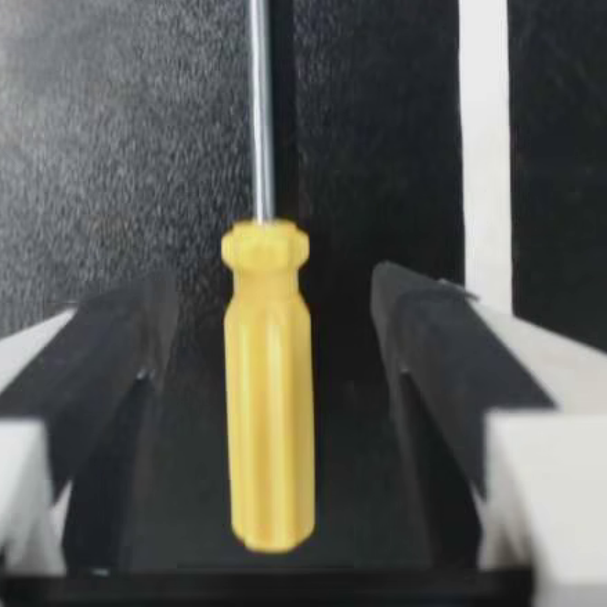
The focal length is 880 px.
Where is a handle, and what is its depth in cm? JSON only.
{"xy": [268, 390], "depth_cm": 16.9}
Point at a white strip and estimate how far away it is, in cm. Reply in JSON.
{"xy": [483, 103], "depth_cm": 17.2}
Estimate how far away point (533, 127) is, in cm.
17.2
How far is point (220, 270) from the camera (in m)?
0.184
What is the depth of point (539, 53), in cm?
16.9
